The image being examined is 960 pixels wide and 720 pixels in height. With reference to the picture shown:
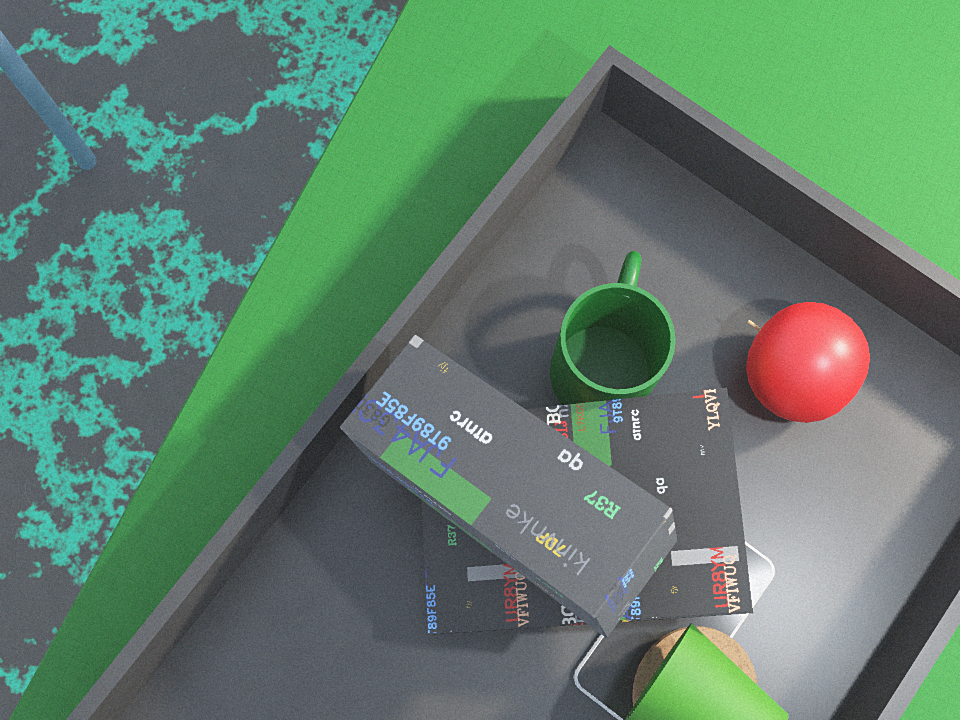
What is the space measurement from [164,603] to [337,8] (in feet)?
4.386

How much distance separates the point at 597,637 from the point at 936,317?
32.3 centimetres

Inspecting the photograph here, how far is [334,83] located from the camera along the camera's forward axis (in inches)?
70.91

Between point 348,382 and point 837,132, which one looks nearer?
point 348,382

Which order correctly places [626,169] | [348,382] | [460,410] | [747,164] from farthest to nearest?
[626,169] → [747,164] → [348,382] → [460,410]

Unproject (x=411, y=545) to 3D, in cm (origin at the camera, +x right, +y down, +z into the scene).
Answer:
(-4.7, 12.7, 78.4)

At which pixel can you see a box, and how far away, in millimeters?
[513,484], 651 millimeters

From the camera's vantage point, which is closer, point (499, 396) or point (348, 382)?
point (499, 396)

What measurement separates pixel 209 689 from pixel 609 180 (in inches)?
17.95

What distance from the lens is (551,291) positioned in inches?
32.65

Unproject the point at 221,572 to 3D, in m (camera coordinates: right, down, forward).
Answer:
(-0.168, 0.138, 0.744)

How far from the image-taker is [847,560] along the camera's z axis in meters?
0.785

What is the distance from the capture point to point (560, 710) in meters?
0.758

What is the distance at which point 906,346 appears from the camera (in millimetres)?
822

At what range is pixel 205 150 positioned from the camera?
177.1 centimetres

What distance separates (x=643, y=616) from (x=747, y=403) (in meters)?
0.195

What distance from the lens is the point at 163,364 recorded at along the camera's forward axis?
66.43 inches

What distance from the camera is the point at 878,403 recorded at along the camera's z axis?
0.812 meters
